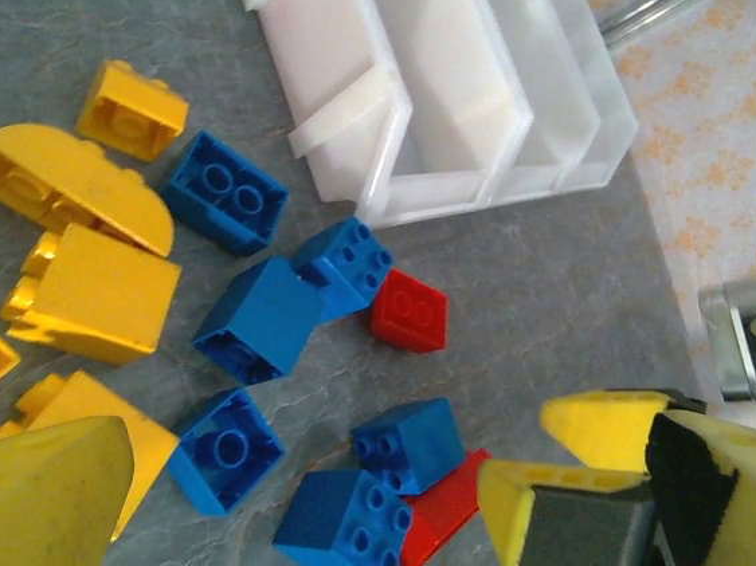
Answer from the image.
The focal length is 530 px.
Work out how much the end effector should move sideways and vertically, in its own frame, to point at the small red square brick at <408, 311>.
1.2 centimeters right and 8.0 centimeters down
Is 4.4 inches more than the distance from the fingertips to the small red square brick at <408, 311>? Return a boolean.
False
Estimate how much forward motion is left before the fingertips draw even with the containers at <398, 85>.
Around 17.3 centimeters
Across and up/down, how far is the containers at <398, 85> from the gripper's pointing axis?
0.5 centimeters right and 3.4 centimeters up
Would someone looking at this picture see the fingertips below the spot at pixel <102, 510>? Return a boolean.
False
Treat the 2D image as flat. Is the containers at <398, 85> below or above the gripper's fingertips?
Above
